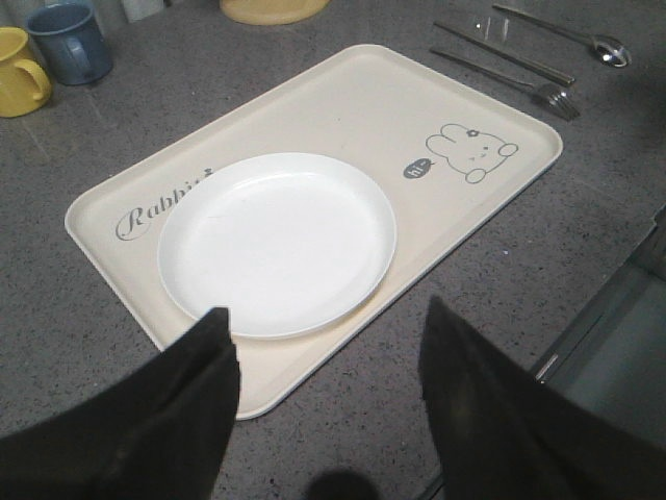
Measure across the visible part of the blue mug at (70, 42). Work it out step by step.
Physical span: about 6.3 cm
Opposite edges: (43, 53), (99, 32)
Span in the image = sqrt((99 - 43)^2 + (53 - 32)^2) = 60 px
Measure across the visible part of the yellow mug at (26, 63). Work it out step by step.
Physical span: about 8.3 cm
Opposite edges: (26, 32), (26, 113)
Span in the image = 113 - 32 = 81 px
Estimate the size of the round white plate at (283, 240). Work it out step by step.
Physical span: about 18.0 cm
Opposite edges: (158, 245), (394, 245)
Span in the image = 394 - 158 = 236 px
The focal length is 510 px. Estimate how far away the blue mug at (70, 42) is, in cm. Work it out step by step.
Distance from the camera = focal length * physical span / span in the image = 510 * 6.3 / 60 = 53.5 cm
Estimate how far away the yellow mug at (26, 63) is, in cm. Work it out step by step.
Distance from the camera = focal length * physical span / span in the image = 510 * 8.3 / 81 = 52.3 cm
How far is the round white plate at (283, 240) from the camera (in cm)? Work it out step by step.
Distance from the camera = focal length * physical span / span in the image = 510 * 18.0 / 236 = 38.9 cm
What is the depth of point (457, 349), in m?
0.10
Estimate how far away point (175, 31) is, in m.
0.66
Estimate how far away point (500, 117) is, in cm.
49.4
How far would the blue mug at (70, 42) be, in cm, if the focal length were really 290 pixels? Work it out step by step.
Distance from the camera = focal length * physical span / span in the image = 290 * 6.3 / 60 = 30.4 cm
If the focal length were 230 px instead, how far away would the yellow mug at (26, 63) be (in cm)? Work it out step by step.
Distance from the camera = focal length * physical span / span in the image = 230 * 8.3 / 81 = 23.6 cm
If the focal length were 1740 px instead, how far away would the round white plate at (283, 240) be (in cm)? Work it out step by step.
Distance from the camera = focal length * physical span / span in the image = 1740 * 18.0 / 236 = 132.7 cm
